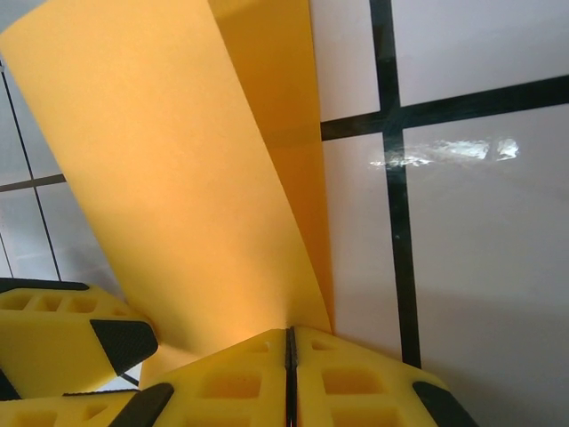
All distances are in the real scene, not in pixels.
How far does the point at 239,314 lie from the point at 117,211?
0.059 metres

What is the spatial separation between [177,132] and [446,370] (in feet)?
0.277

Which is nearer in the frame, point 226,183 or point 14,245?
point 226,183

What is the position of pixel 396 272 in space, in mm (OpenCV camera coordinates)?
(23, 11, 72)

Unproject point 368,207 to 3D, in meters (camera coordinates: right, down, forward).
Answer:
(0.017, -0.002, 0.073)

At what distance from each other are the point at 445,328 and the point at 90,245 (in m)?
0.155

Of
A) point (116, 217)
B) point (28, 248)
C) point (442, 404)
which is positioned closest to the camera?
point (442, 404)

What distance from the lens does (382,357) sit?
0.072 meters

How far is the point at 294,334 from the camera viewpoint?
0.275 feet

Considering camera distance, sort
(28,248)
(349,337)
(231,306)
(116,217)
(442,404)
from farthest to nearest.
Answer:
(28,248)
(116,217)
(231,306)
(349,337)
(442,404)

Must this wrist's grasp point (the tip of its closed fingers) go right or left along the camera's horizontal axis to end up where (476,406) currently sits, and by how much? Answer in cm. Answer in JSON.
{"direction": "right", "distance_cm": 3.6}

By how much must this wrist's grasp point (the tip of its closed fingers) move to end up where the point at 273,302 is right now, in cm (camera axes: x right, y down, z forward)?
(-0.5, -1.2, 0.0)

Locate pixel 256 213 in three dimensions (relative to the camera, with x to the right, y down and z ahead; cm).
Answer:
(-0.7, -0.1, 8.7)

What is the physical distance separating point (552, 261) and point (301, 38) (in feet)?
0.198

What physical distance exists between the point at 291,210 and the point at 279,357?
0.032m

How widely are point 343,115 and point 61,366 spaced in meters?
0.139

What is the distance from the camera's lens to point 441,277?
6.7cm

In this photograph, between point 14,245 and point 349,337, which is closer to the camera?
point 349,337

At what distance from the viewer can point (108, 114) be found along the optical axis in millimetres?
104

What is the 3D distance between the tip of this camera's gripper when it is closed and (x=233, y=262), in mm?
27

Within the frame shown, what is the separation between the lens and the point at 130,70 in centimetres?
9.3

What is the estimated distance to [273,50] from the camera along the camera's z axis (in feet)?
0.242

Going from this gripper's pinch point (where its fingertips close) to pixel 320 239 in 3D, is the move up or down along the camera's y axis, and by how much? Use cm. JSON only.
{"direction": "up", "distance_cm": 2.9}

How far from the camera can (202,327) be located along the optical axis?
4.66 inches

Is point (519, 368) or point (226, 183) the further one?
point (226, 183)

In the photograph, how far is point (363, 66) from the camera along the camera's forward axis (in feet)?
0.218

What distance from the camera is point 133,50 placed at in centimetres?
8.9
